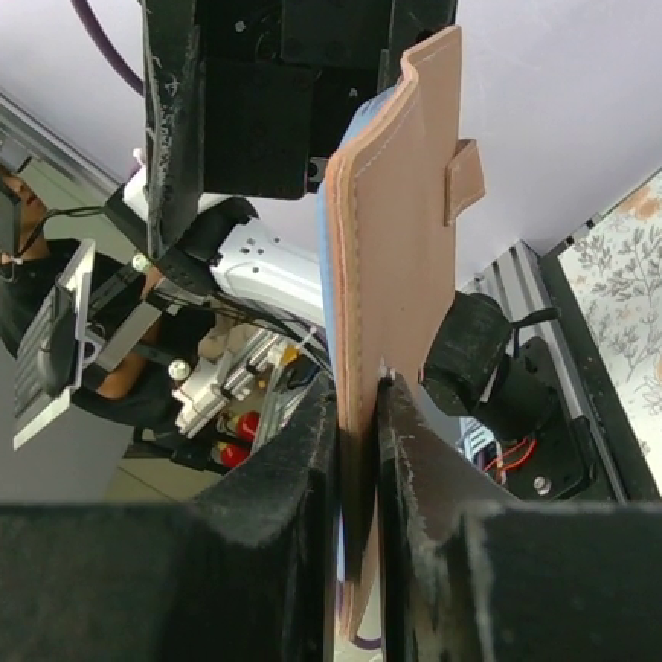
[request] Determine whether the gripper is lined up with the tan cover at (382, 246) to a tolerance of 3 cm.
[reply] no
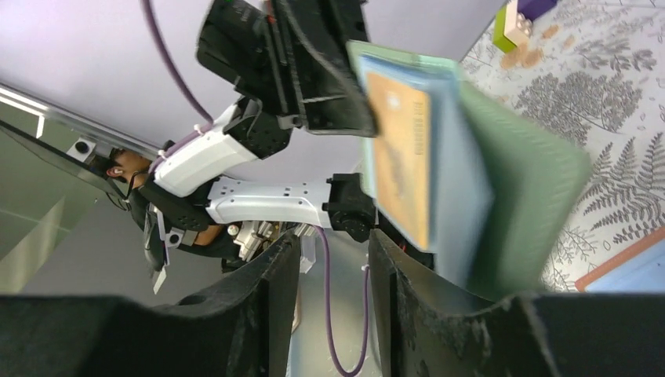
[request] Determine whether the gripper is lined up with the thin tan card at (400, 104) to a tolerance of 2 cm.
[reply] no
